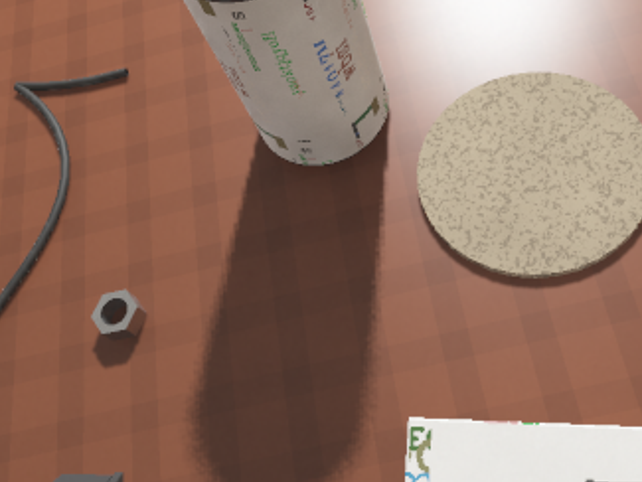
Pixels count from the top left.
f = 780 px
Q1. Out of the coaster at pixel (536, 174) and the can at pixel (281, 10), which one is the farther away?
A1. coaster

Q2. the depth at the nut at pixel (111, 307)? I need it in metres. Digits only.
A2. 0.366

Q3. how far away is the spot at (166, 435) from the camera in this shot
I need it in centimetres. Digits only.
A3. 33.7

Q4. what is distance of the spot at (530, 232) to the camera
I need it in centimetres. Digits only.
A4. 33.1

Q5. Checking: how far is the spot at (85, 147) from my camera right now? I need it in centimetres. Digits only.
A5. 41.7

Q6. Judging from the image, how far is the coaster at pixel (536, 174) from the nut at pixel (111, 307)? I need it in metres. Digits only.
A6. 0.201

